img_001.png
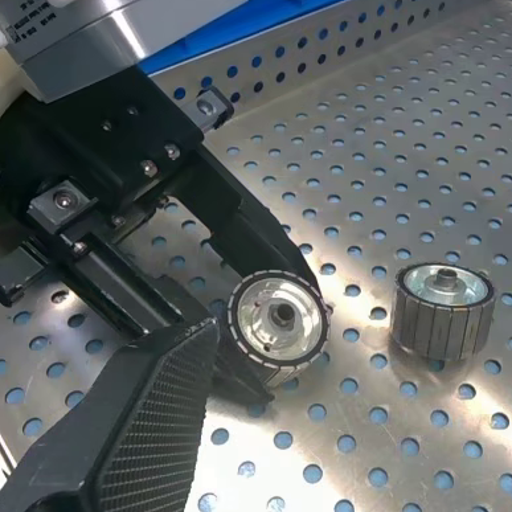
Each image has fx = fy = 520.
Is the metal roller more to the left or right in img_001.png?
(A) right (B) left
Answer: A
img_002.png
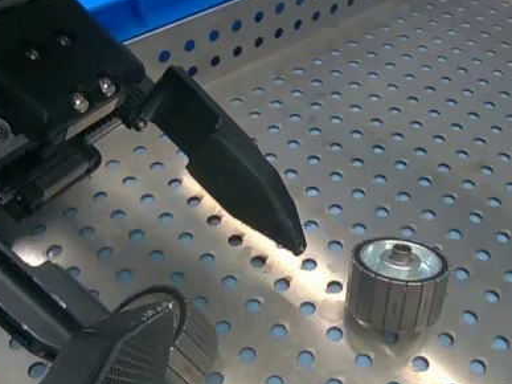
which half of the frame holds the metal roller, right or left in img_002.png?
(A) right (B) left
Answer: A
